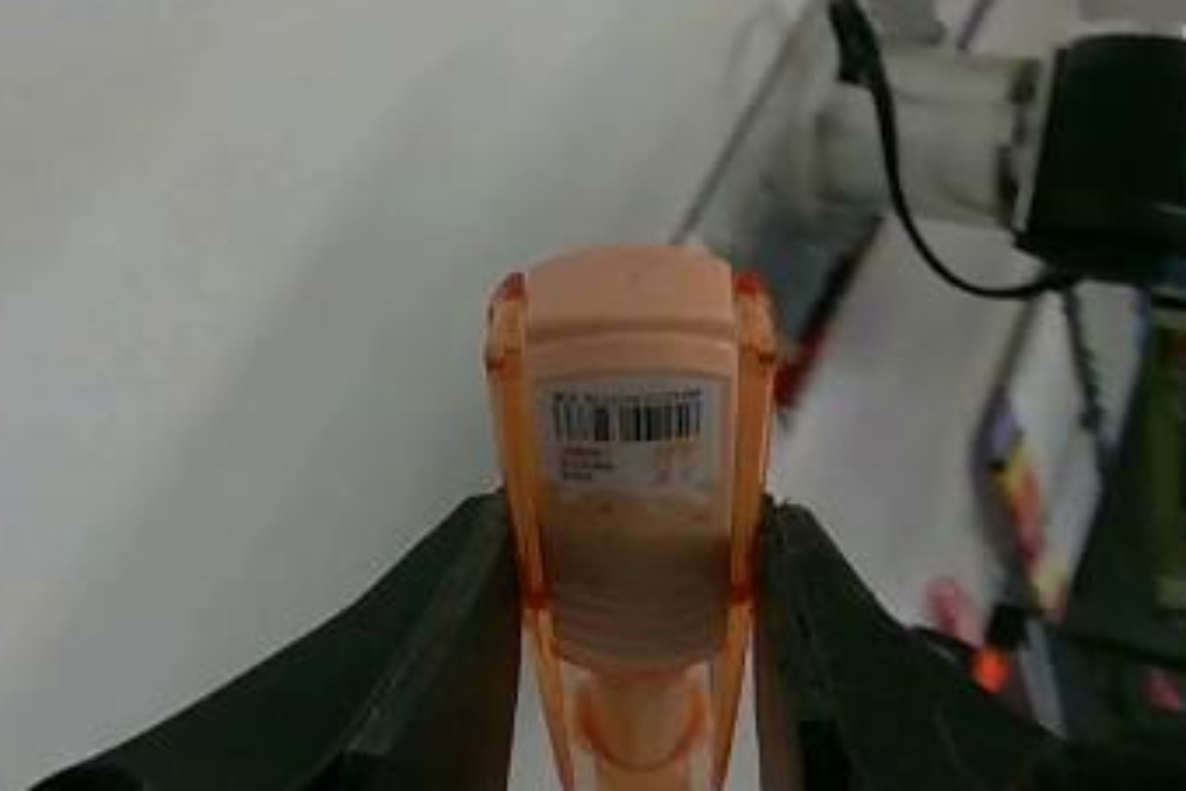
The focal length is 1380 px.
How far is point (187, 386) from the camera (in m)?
0.30
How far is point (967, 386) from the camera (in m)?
0.78
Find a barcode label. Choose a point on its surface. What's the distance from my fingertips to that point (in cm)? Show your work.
Where the fingertips would meet: pixel (626, 530), depth ≈ 14.9 cm
Barcode label: pixel (586, 418), depth ≈ 12.6 cm
Forward = object depth - fingertip depth = 12.6 - 14.9 = -2.3 cm
Right of the fingertips ≈ -0.3 cm
Down from the fingertips ≈ -1.3 cm
Total distance = sqrt(forward^2 + right^2 + down^2) = sqrt((-2.3)^2 + (-0.3)^2 + (-1.3)^2) = 2.7 cm
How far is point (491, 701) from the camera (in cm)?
11.7
